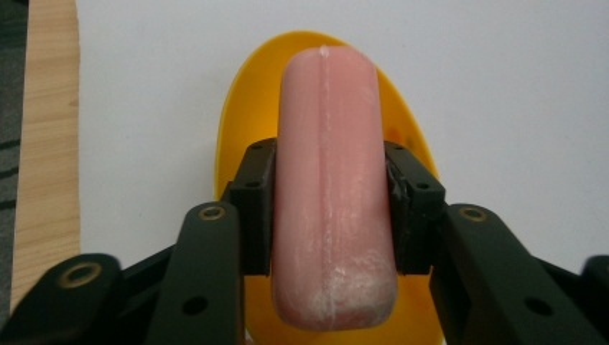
How far is the yellow oval dish at (247, 117) from where the picture was taken?
A. 2 inches
B. 3 inches
C. 5 inches
C.
Find the distance between the yellow oval dish at (247, 117) and pixel (579, 121).
A. 8 inches
B. 14 inches
A.
Camera distance of pixel (99, 210)?
A. 13 inches
B. 6 inches
B.
Estimate the camera's range to pixel (579, 121).
A. 7 inches
B. 12 inches
A.
